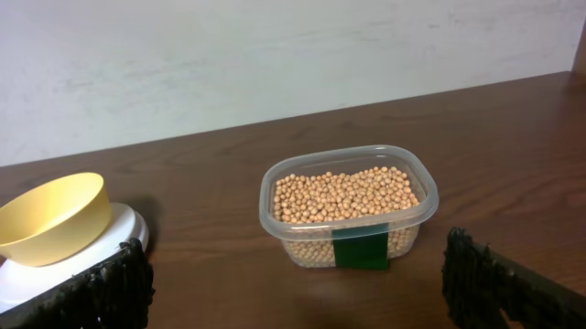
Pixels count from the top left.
Would moving right or moving left take the gripper toward the white scale at pixel [25, 280]?
(A) right
(B) left
Answer: B
So, are my fingers currently right of the pale-yellow bowl at pixel [43, 241]?
(A) No
(B) Yes
Answer: B
